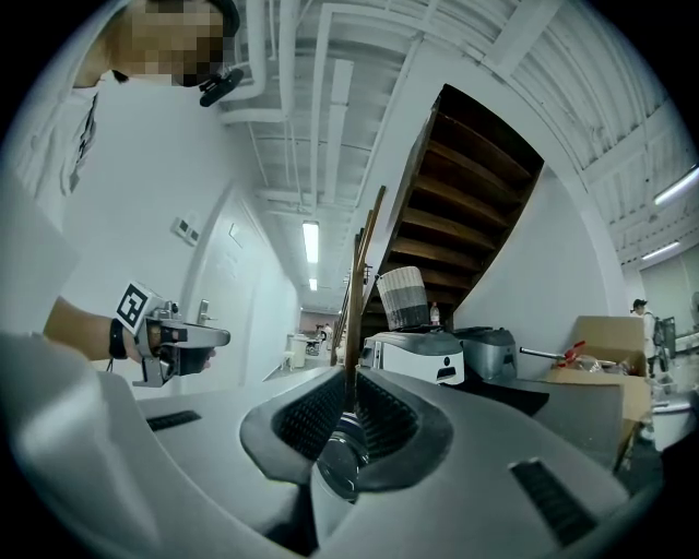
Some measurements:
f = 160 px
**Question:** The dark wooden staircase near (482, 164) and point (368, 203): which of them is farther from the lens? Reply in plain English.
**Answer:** Point (368, 203) is the more distant one.

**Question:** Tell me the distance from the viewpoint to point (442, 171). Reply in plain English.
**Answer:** About 1.02 m from the camera.

